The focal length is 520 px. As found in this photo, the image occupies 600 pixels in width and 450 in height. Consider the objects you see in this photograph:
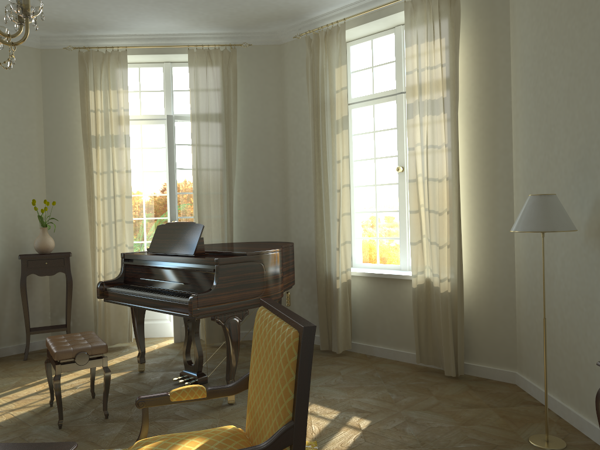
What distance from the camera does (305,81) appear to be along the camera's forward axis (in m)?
5.89

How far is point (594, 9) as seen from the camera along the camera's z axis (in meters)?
3.15

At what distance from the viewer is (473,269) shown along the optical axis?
4589mm

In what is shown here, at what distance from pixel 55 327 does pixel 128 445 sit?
9.62 feet

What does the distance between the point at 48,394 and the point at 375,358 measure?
9.90ft

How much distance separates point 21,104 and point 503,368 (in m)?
5.74

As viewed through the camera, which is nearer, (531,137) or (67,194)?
(531,137)

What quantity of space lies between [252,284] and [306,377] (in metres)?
2.44

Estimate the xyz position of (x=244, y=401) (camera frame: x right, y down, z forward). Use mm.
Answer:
(-444, 1402, 4125)

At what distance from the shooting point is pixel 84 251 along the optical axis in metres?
6.11

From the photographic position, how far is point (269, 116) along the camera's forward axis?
242 inches

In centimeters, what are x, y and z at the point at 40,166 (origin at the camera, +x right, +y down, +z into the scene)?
(-302, -68, 605)

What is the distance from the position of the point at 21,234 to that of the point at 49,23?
7.67ft

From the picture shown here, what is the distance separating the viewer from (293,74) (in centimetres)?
602

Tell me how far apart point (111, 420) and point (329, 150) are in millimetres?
3256

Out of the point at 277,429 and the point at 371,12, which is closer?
the point at 277,429

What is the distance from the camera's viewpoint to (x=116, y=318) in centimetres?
600

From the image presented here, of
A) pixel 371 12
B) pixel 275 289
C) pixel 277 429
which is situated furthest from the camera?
pixel 371 12

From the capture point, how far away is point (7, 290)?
5.78 metres

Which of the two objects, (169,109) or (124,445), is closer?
(124,445)

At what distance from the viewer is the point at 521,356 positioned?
4.27m

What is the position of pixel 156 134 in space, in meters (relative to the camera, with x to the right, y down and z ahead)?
(-1.77, -1.12, 6.43)

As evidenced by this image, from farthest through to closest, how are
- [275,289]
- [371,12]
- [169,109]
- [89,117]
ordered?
1. [169,109]
2. [89,117]
3. [371,12]
4. [275,289]
